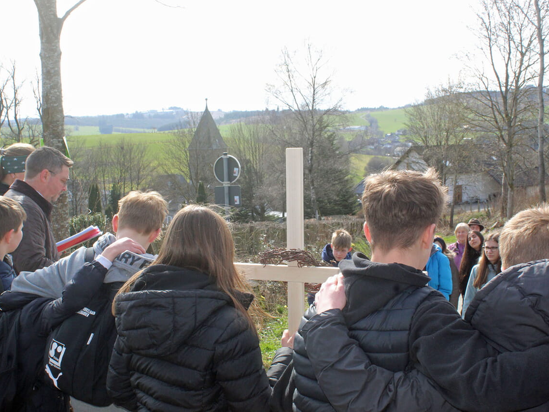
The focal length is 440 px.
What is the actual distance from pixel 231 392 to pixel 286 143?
32.9 metres

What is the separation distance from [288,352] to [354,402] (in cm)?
79

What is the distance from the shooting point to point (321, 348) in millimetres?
1276

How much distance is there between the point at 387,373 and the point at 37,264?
2293mm

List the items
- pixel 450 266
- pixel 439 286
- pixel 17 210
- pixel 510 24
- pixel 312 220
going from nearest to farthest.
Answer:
pixel 17 210, pixel 439 286, pixel 450 266, pixel 312 220, pixel 510 24

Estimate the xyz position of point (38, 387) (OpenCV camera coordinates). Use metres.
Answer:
(-1.14, 0.88, 2.10)

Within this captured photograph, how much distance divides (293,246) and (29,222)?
5.51 feet

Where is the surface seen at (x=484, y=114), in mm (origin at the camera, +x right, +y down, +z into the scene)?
(11206, -4911, 23899)

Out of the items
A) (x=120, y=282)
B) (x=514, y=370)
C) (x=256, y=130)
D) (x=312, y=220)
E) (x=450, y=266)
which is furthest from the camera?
(x=256, y=130)

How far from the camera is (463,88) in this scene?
2436cm

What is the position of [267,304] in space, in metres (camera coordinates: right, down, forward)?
(-0.11, 1.55, 6.93)

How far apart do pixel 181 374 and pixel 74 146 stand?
35.8 metres

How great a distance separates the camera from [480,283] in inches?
172

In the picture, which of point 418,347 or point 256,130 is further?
point 256,130

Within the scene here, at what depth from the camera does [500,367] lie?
1.12m

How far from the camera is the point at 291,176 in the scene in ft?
9.16

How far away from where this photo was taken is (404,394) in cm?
119

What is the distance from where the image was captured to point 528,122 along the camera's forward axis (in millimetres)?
23176

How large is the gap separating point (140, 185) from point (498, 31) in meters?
28.3

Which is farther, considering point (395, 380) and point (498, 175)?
point (498, 175)

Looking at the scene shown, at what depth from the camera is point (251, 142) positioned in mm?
41766

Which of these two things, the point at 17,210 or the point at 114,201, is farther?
the point at 114,201

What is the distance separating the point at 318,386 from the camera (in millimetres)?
1359
